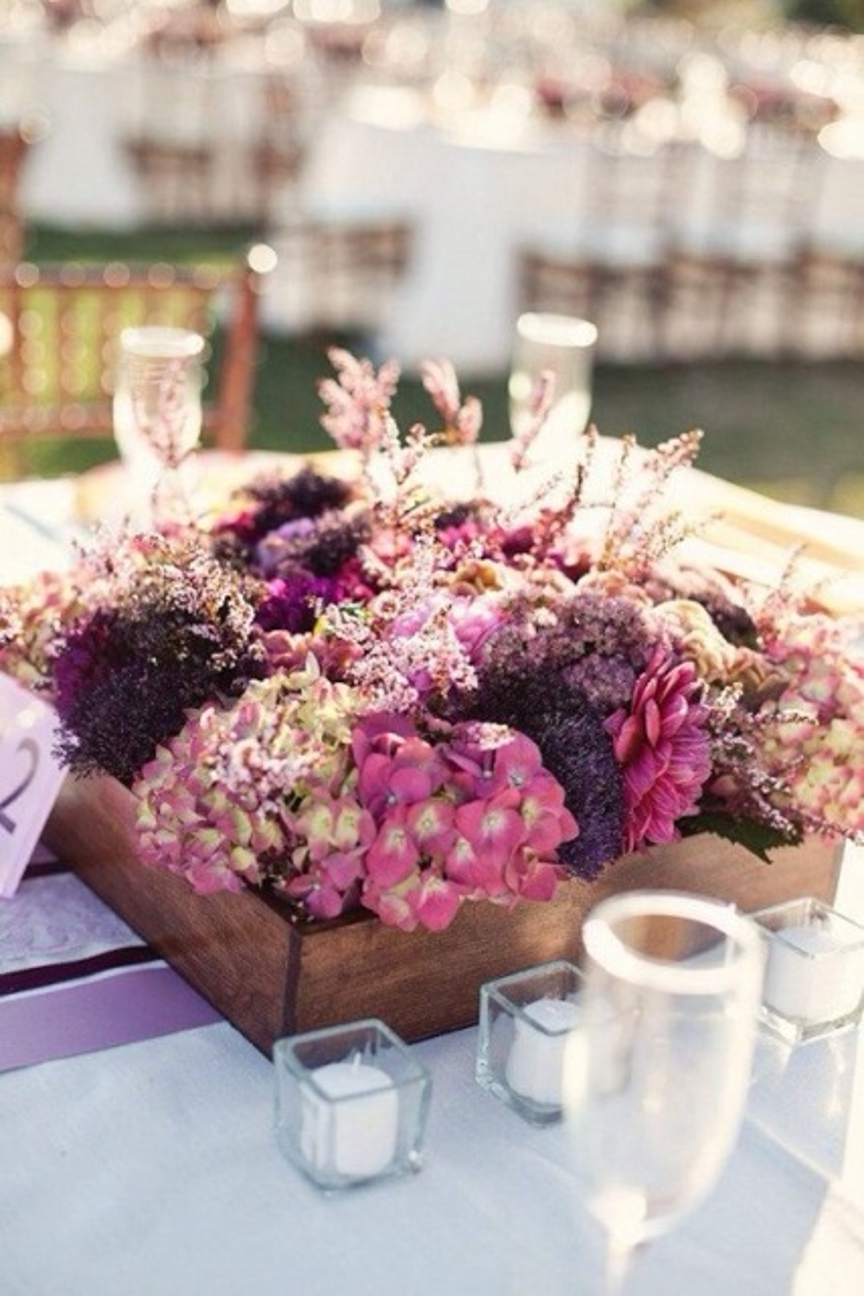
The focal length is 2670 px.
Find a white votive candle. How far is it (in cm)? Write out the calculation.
Location: (351, 1120)
Edge pixels: (349, 1177), (353, 1058)
Size in the image = √((353 − 349)² + (1177 − 1058)²) = 119 px
Physical size ≈ 5.0 cm
Depth = focal length × physical size / size in the image = 2670 × 5.0 / 119 = 112.2 cm
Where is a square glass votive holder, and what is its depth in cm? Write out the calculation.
Location: (351, 1104)
Edge pixels: (324, 1029), (377, 1179)
Size in the image = √((377 − 324)² + (1179 − 1029)²) = 159 px
Physical size ≈ 6.6 cm
Depth = focal length × physical size / size in the image = 2670 × 6.6 / 159 = 110.8 cm
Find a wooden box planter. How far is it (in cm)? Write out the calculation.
Location: (361, 948)
Edge pixels: (130, 924), (828, 900)
Size in the image = √((828 − 130)² + (924 − 900)²) = 698 px
Physical size ≈ 32.4 cm
Depth = focal length × physical size / size in the image = 2670 × 32.4 / 698 = 123.9 cm
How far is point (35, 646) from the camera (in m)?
1.370
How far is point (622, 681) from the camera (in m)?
1.234
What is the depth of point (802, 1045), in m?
1.254
